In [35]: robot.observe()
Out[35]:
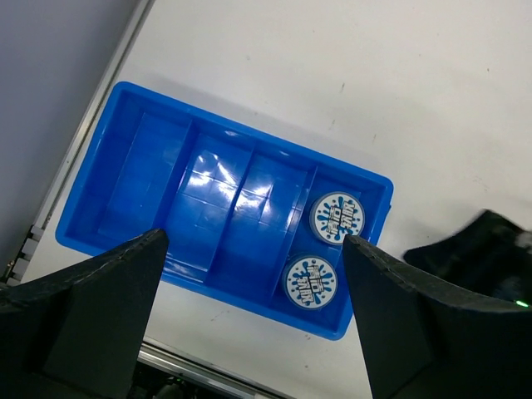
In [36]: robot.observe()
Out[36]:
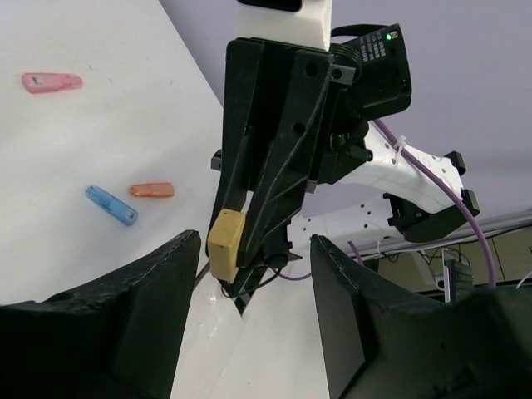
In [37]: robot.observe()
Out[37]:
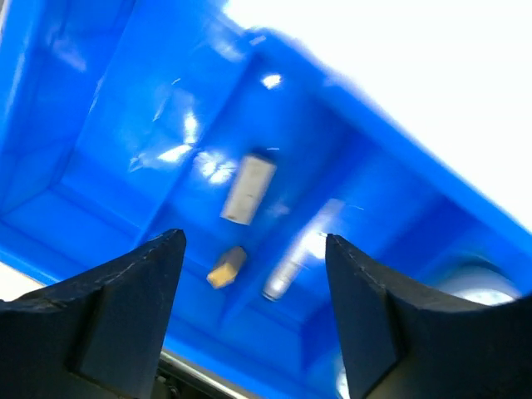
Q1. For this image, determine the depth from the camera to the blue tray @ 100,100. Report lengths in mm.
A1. 228

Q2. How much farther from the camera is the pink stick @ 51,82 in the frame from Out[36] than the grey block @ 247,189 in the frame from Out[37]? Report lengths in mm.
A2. 239

